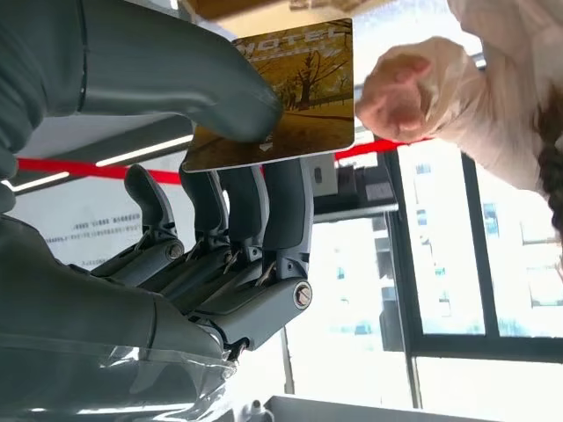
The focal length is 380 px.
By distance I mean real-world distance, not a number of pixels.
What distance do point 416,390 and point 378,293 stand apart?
88.7 cm

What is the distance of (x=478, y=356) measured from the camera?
312.7 cm

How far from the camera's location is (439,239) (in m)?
3.249

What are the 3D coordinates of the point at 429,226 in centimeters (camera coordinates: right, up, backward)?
(127.0, -13.3, -327.4)

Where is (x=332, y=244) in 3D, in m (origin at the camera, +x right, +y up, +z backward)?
(0.480, -0.319, -3.565)

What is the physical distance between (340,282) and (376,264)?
0.375 metres

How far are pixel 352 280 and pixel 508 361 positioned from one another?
4.552 ft

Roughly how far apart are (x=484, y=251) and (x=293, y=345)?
6.407ft

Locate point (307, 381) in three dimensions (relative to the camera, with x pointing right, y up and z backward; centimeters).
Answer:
(25.4, -168.1, -369.2)

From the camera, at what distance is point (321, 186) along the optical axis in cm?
109.6

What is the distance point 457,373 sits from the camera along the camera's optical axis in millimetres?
3190

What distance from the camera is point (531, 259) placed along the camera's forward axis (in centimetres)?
298.4

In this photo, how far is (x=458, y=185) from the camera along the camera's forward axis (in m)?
3.184

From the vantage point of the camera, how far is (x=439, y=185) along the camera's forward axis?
3241mm

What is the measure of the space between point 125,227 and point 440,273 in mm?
2759

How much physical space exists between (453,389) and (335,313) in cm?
115.5

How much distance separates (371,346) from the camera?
3445 millimetres

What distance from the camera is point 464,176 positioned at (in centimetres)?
317.3
